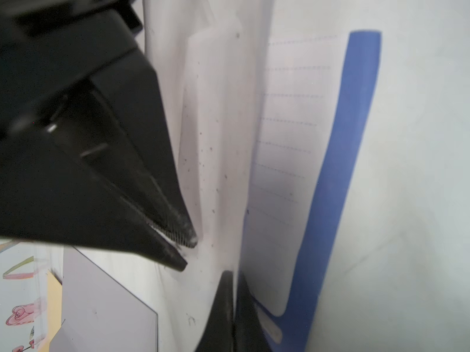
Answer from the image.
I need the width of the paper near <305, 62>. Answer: 0.028 m.
